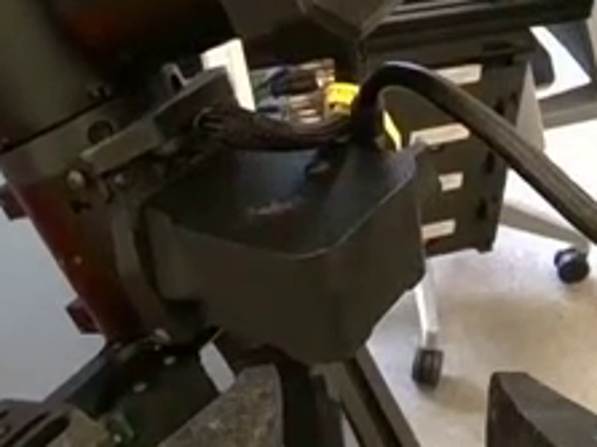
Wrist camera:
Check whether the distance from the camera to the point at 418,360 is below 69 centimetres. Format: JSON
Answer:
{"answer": false}
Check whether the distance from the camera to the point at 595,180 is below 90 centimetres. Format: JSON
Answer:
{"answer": false}
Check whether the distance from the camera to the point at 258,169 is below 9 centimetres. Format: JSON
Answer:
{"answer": false}
